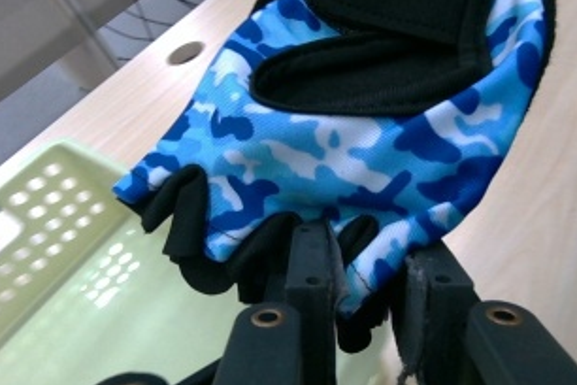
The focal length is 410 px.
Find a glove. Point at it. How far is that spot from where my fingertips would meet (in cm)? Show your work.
Where the fingertips would meet: pixel (363, 250), depth ≈ 11.4 cm
Glove: pixel (346, 125), depth ≈ 8.2 cm
Ahead = object depth − fingertip depth = 8.2 − 11.4 = -3.2 cm
Right of the fingertips ≈ -0.6 cm
Down from the fingertips ≈ -2.7 cm
Total distance = √(ahead² + right² + down²) = √((-3.2)² + (-0.6)² + (-2.7)²) = 4.2 cm
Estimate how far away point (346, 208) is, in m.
0.09
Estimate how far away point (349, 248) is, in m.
0.09
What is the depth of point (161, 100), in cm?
45.4
